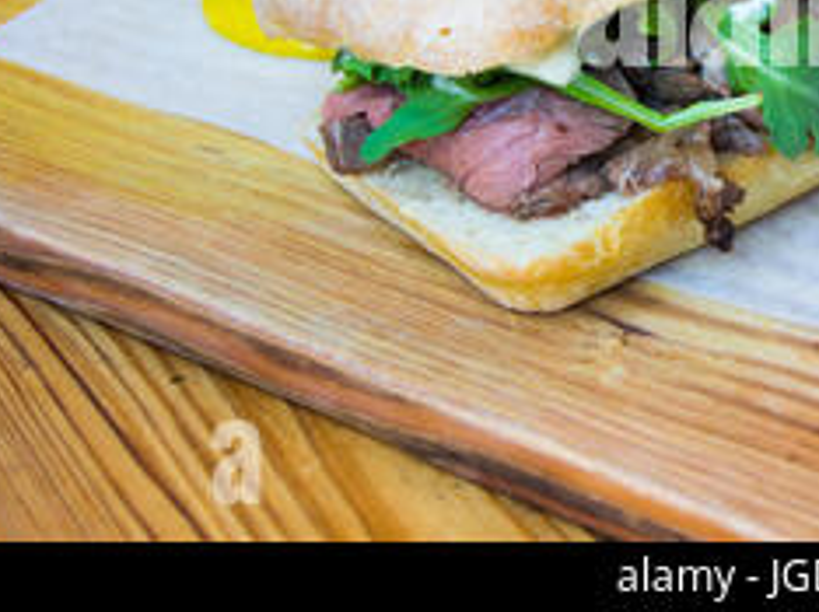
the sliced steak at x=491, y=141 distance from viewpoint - 513 millimeters.
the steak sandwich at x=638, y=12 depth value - 525 millimeters.
